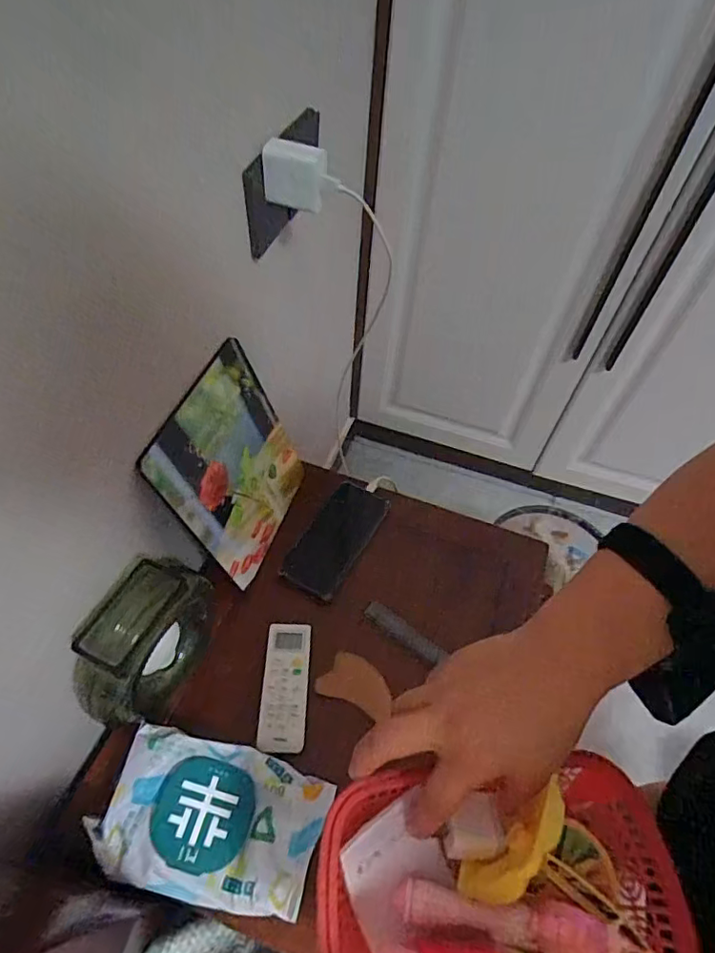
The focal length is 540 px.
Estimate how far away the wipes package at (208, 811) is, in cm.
49.0
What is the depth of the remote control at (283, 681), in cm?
59.2
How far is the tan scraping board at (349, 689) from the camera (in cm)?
60.4
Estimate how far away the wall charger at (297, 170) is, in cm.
55.5
